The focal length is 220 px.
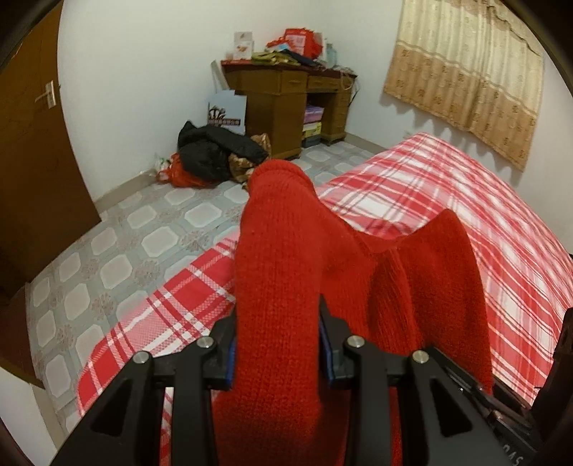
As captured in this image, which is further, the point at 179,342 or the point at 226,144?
the point at 226,144

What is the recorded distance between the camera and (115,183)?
122.1 centimetres

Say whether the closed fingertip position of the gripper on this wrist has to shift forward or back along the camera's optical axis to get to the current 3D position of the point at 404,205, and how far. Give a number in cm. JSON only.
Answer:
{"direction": "forward", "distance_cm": 18.2}

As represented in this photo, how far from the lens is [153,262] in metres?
0.95

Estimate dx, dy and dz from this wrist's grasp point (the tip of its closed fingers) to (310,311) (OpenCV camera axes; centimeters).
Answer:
(1.2, -1.0, -5.1)

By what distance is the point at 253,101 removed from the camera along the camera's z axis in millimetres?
1318

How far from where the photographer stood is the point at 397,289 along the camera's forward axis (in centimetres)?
10.5

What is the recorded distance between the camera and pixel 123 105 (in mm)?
950

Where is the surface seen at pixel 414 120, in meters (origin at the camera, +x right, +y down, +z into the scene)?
(1.290, -1.189, 1.554)

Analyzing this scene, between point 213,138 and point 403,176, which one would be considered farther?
point 213,138

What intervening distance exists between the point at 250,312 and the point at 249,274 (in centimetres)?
1.6

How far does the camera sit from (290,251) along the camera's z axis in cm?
9.2

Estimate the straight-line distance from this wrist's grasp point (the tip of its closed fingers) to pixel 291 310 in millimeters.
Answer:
55

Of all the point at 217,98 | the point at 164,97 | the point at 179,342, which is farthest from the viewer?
the point at 217,98

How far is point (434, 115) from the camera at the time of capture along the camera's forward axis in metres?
1.34

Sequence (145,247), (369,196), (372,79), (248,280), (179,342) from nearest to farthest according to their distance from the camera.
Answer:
(248,280), (179,342), (369,196), (145,247), (372,79)

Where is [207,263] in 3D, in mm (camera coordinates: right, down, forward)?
(-78, 20, 227)

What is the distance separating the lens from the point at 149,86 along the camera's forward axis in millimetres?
999

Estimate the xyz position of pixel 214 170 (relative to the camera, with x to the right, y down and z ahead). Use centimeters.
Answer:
(-42.2, -47.6, 130.9)

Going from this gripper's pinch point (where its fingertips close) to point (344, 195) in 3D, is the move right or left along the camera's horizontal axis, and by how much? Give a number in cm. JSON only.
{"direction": "right", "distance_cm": 10.3}

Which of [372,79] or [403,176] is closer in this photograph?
[403,176]

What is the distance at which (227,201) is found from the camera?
1.29m

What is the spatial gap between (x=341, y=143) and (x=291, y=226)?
7.799ft

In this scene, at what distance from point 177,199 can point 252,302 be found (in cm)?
140.2

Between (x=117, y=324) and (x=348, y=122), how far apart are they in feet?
8.26

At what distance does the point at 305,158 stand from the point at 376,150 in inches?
34.59

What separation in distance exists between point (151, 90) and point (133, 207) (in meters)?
0.84
